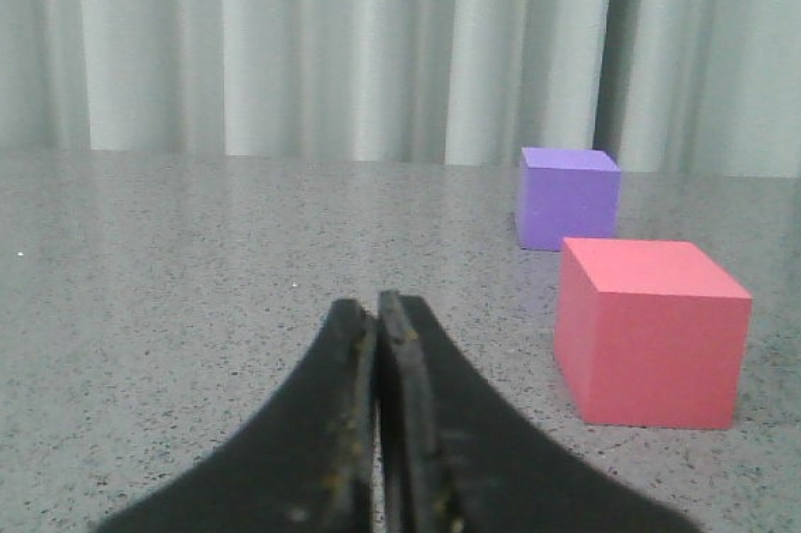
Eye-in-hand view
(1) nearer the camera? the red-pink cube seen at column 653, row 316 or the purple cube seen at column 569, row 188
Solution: Checking the red-pink cube seen at column 653, row 316 against the purple cube seen at column 569, row 188, the one with less depth is the red-pink cube.
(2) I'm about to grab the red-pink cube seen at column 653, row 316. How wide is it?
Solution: The red-pink cube seen at column 653, row 316 is approximately 8.1 centimeters in width.
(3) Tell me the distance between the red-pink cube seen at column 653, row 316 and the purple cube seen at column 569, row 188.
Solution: The distance separating the red-pink cube seen at column 653, row 316 and the purple cube seen at column 569, row 188 is roughly 19.9 centimeters.
